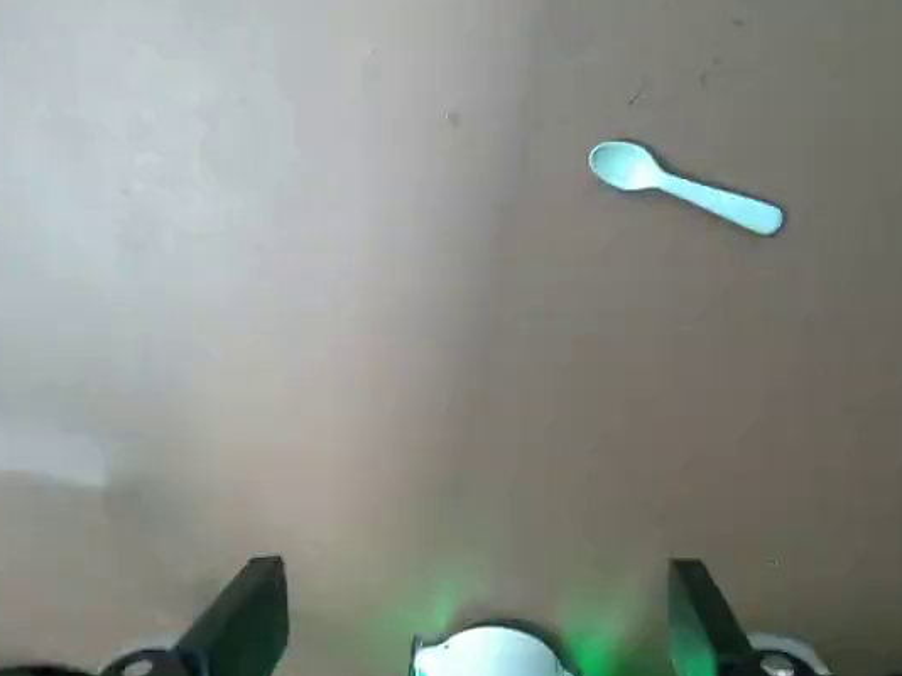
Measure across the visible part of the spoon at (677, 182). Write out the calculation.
True size ≈ 16.0 cm
Endpoints: (589, 153), (785, 218)
Size in the image = √((785 - 589)² + (218 - 153)²) = 206 px
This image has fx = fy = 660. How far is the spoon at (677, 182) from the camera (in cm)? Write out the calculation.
Depth = focal length × true size / size in the image = 660 × 16.0 / 206 = 51.3 cm
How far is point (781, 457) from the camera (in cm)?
59.7
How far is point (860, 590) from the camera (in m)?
0.657
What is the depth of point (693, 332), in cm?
55.2
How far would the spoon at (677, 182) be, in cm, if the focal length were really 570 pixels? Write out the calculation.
Depth = focal length × true size / size in the image = 570 × 16.0 / 206 = 44.3 cm
